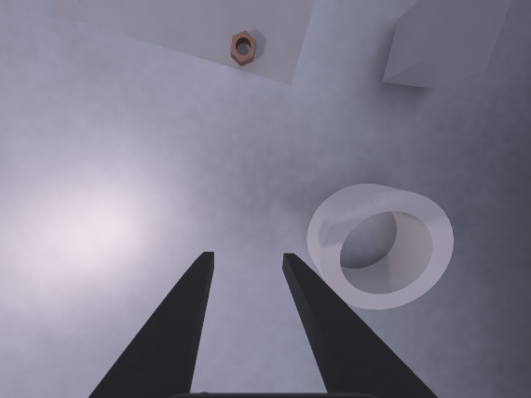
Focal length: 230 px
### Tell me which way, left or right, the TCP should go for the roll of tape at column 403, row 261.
Right.

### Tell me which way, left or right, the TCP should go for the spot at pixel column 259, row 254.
Right.

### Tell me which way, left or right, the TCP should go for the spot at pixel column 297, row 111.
Right.

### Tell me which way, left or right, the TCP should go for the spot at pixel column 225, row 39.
Left.

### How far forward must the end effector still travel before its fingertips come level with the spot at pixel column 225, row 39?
2.9 inches.

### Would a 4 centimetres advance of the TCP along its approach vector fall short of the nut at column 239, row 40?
Yes.

